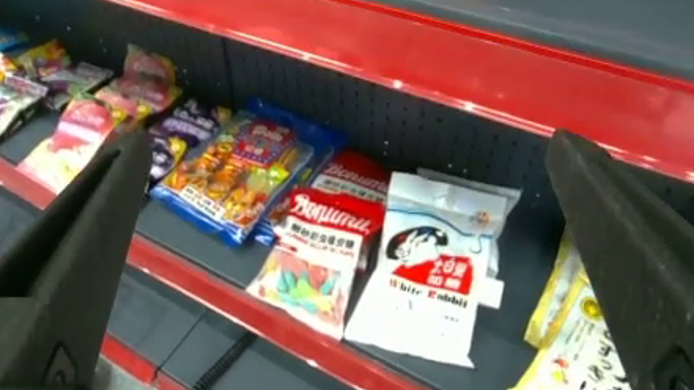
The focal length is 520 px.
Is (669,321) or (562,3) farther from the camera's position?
(562,3)

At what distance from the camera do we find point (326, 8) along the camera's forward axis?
28.2cm

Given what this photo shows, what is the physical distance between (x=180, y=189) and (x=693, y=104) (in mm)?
601

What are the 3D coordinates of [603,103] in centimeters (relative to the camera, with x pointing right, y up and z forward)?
(11.7, 4.2, 24.4)

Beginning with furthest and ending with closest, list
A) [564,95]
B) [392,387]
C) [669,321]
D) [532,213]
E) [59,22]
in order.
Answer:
[59,22]
[532,213]
[392,387]
[564,95]
[669,321]

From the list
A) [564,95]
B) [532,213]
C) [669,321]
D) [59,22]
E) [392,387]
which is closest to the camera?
[669,321]

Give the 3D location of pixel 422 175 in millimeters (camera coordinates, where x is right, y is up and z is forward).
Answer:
(106, 28, 740)

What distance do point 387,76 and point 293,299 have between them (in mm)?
396

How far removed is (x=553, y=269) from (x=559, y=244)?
0.051m

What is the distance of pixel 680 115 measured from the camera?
23.4 centimetres

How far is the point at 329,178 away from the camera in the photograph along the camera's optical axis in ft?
2.408

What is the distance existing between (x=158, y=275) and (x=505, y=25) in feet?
1.896

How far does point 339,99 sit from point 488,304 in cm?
34.5

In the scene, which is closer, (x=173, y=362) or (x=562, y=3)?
(x=562, y=3)

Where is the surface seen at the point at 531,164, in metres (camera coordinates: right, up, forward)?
(0.235, 0.040, 0.682)

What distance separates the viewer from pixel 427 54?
10.58 inches

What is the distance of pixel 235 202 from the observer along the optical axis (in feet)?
2.257

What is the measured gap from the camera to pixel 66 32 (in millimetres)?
973

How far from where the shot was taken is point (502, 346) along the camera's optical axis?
1.967 ft

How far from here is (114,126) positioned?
779mm

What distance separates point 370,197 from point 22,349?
65.0cm

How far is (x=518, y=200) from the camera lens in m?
0.730
